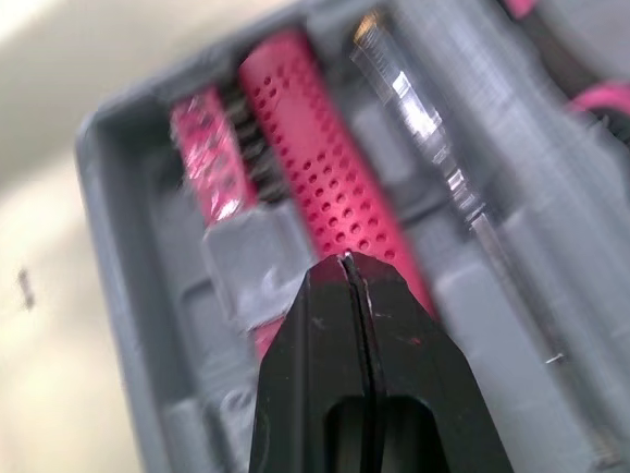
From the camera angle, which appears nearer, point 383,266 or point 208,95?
point 383,266

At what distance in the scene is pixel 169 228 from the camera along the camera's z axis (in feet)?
0.449

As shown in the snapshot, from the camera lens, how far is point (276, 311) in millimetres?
112

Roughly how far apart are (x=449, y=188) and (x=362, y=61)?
1.94 inches

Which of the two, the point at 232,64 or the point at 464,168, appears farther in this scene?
the point at 232,64

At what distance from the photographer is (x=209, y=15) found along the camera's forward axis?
16.7cm

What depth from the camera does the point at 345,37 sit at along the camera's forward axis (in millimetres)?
134

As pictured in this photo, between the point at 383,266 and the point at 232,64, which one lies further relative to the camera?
the point at 232,64

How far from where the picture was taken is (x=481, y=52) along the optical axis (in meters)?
0.118

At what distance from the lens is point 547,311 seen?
3.93 inches

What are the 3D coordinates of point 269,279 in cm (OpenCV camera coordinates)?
(-1.2, 1.1, 11.3)

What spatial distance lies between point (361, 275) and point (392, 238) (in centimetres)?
2.5

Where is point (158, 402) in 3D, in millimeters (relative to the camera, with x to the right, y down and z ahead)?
(-42, 44, 112)

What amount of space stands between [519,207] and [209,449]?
0.101m

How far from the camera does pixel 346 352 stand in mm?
62

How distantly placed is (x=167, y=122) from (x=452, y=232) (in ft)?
0.329

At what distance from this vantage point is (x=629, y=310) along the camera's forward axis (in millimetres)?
93

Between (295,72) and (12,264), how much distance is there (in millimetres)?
132

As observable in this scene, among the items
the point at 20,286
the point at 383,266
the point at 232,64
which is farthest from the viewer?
the point at 20,286

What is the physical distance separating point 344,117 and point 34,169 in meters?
0.131

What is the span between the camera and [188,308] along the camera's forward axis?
127mm

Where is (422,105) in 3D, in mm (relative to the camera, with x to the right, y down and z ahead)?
(31, -37, 122)

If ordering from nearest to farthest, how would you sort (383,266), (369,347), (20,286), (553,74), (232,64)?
1. (369,347)
2. (383,266)
3. (553,74)
4. (232,64)
5. (20,286)
